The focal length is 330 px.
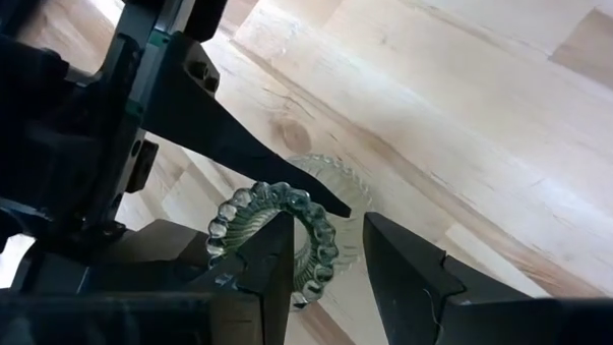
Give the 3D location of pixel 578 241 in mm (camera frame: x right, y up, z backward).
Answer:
(128, -33, -154)

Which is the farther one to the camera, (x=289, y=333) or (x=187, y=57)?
(x=289, y=333)

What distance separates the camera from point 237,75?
0.253m

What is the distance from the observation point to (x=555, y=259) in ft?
0.513

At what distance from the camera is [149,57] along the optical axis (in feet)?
0.339

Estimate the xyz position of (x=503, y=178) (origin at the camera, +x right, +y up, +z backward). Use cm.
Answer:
(10.2, -0.3, -17.1)

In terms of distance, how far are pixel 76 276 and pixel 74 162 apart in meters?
0.035

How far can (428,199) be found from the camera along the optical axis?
0.183m

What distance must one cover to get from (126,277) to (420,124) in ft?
0.541

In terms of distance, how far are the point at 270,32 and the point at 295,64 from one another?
0.124ft

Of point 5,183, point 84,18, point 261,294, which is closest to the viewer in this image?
point 261,294

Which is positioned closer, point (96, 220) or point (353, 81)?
point (96, 220)

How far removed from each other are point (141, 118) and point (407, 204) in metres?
0.142

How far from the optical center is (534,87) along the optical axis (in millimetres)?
174

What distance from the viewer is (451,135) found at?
18.5 centimetres

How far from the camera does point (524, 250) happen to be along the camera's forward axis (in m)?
0.162

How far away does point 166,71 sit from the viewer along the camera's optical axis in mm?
99

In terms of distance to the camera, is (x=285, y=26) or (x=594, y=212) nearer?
(x=594, y=212)

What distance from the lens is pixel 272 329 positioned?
2.63 inches

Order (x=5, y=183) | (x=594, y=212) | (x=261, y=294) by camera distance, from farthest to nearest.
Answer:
1. (x=594, y=212)
2. (x=5, y=183)
3. (x=261, y=294)

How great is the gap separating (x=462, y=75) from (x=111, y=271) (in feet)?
0.635

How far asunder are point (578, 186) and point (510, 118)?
0.045 m

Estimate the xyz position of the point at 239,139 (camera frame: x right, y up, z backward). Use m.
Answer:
(-0.021, 0.010, -0.105)
